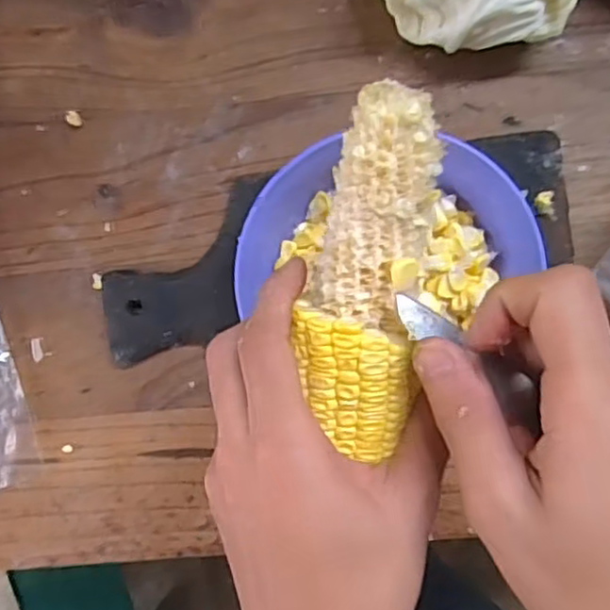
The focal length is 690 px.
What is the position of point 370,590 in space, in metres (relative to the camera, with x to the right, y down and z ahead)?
(0.022, 0.095, 0.231)

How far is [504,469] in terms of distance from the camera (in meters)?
0.216

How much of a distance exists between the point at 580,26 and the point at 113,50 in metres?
0.273

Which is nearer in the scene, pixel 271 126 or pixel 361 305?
pixel 361 305

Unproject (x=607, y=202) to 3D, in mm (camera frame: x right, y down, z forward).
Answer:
(172, -59, 400)

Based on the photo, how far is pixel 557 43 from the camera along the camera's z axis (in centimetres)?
40.2

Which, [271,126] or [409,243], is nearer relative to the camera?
[409,243]

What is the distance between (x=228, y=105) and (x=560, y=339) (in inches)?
10.34

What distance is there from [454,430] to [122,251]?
241 millimetres

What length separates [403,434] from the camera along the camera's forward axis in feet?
0.862

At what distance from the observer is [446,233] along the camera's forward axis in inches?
14.18

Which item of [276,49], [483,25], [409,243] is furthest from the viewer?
[276,49]

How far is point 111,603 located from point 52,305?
2.009ft

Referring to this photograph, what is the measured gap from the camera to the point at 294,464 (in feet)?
0.756

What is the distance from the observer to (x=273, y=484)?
0.759 feet

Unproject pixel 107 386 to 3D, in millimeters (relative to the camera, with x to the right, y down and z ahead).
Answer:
(-115, 47, 394)

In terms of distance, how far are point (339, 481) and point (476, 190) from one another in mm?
187

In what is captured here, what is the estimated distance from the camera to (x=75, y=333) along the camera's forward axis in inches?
15.66

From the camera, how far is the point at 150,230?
1.288ft

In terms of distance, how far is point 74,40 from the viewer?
0.405m

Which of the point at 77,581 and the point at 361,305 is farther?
the point at 77,581

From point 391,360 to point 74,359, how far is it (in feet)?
0.736

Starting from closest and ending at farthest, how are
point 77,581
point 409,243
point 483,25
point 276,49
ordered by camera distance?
1. point 409,243
2. point 483,25
3. point 276,49
4. point 77,581
